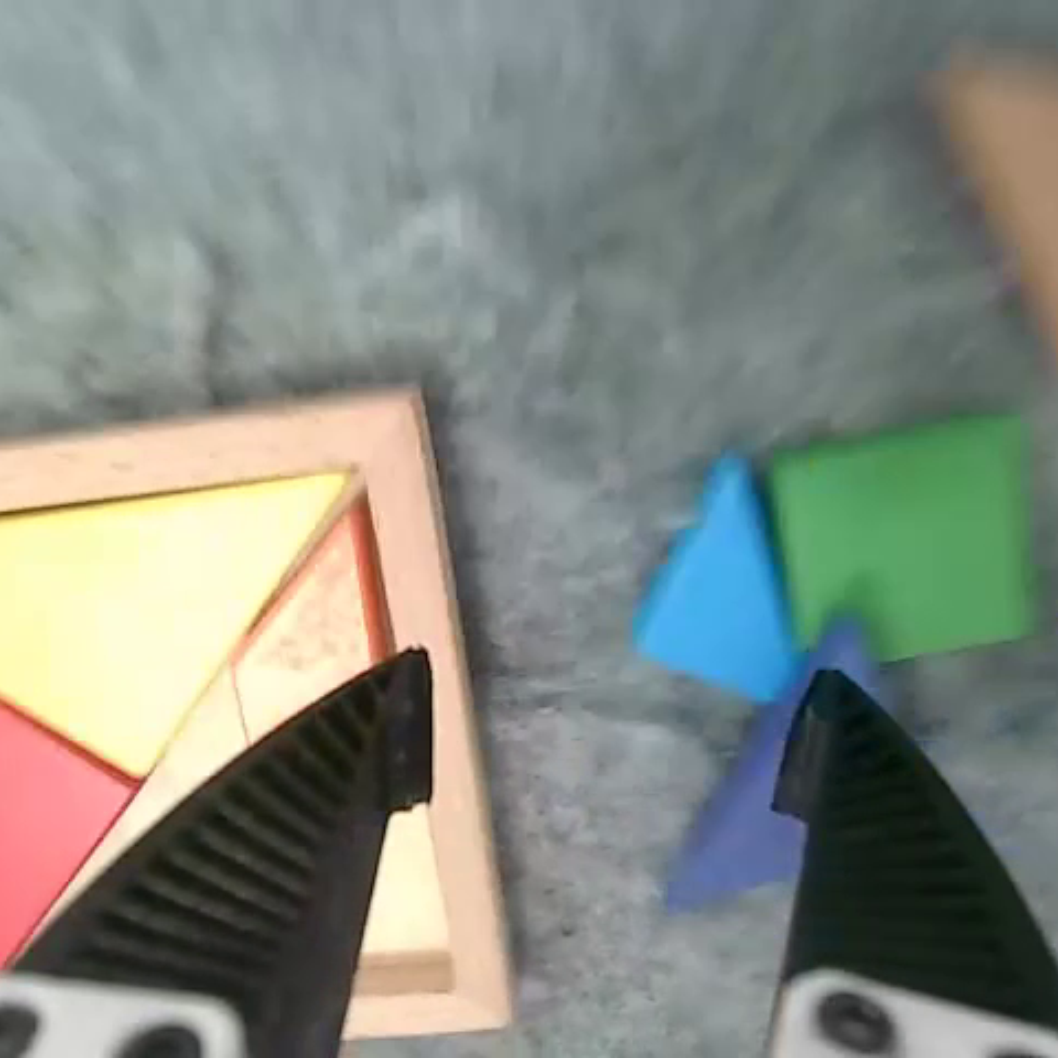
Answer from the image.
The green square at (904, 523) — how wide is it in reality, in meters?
The green square at (904, 523): about 0.037 meters.

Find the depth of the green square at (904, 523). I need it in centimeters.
Roughly 14.8 centimeters.

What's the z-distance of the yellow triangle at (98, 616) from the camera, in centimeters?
About 15.8 centimeters.

